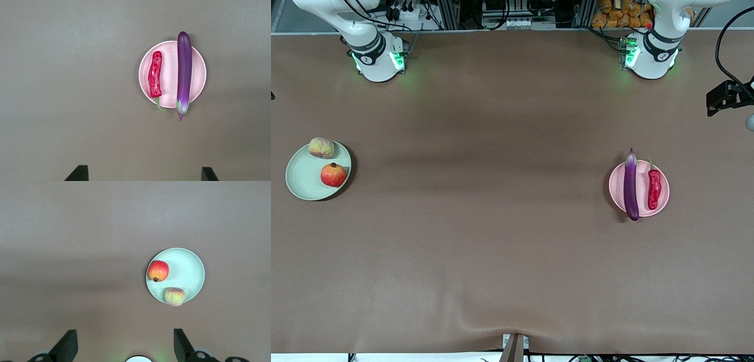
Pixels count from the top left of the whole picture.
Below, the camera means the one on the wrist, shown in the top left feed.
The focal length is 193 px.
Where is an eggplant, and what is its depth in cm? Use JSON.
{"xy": [184, 69], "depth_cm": 52.4}
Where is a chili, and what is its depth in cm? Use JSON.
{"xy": [155, 73], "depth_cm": 55.4}
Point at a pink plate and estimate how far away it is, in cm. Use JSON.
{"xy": [169, 79], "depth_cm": 59.1}
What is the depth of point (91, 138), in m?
0.671
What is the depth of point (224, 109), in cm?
61.8
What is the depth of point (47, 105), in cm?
64.0
